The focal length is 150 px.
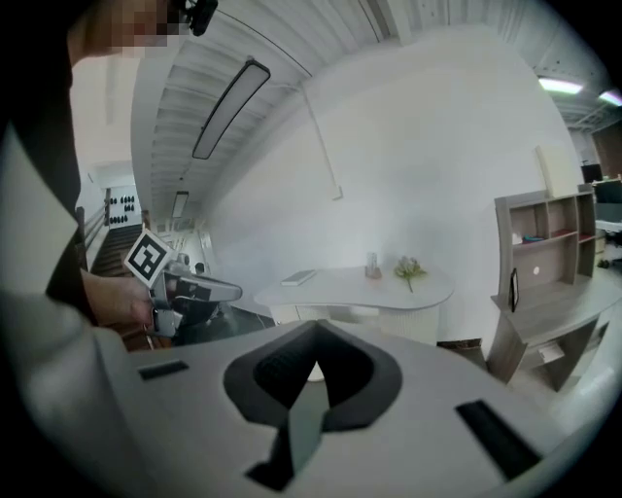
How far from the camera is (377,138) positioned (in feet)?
2.70

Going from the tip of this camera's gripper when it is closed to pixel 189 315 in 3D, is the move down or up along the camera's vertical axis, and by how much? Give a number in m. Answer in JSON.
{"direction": "down", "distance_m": 0.063}

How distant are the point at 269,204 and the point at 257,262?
79.0cm

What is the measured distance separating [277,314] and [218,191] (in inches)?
97.65

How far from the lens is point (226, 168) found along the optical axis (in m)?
1.97

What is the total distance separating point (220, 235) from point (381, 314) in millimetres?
2828

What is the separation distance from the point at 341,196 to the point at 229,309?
3.29 metres

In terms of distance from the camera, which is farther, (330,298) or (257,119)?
(257,119)

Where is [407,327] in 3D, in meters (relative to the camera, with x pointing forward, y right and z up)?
(0.508, 0.387, -0.332)

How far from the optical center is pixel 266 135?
137.7 centimetres

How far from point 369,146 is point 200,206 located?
382.9 cm

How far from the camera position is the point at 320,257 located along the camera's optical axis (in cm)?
127.2

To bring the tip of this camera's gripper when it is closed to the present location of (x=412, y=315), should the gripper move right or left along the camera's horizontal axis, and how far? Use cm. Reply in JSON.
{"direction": "right", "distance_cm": 39.7}

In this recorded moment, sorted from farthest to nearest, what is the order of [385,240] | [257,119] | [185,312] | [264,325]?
[264,325]
[257,119]
[385,240]
[185,312]

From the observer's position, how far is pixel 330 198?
1112 mm

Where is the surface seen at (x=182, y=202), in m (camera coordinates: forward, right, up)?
(2.032, -2.362, 0.798)

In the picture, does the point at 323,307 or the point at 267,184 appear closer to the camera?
the point at 323,307

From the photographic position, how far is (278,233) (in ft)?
4.97

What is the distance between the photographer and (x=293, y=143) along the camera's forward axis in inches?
47.47

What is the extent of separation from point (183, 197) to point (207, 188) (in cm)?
72.5

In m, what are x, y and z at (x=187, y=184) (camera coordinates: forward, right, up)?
(2.096, -2.375, 1.177)

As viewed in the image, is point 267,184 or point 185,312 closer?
point 185,312

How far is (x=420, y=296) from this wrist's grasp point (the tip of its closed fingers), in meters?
0.54

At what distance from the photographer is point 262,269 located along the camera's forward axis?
71.47 inches

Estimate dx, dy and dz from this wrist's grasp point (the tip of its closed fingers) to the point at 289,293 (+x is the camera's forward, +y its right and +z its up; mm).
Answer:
(779, -153, -233)

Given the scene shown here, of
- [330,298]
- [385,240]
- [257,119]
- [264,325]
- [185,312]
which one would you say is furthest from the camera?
[264,325]

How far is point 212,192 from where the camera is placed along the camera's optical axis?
7.959 feet
